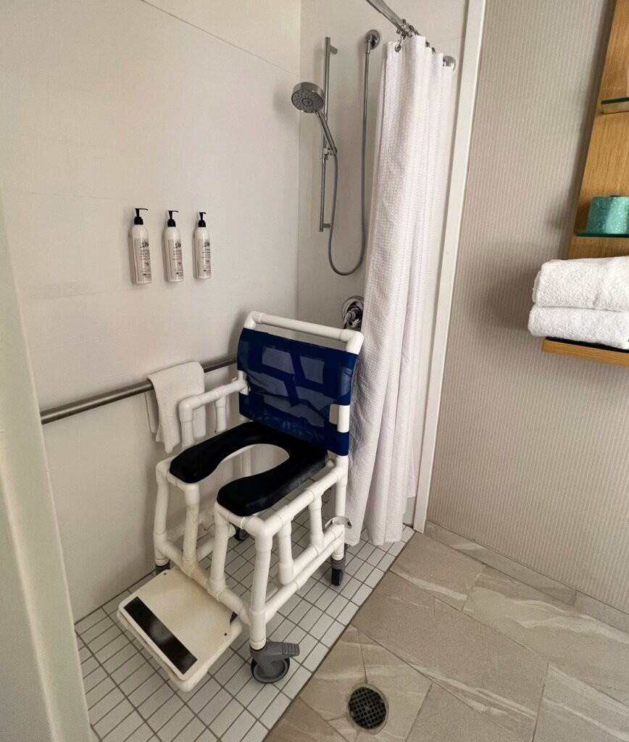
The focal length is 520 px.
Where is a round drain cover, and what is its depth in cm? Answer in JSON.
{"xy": [367, 708], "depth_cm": 134.4}
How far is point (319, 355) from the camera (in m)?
1.457
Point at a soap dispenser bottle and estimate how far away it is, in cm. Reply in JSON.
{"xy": [139, 251], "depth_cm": 137.9}
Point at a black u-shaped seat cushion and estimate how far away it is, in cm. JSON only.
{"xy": [256, 483], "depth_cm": 136.4}
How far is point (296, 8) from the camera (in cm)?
169.3
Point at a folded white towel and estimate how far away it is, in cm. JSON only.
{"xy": [170, 401], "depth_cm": 151.2}
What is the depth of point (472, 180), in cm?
152.3
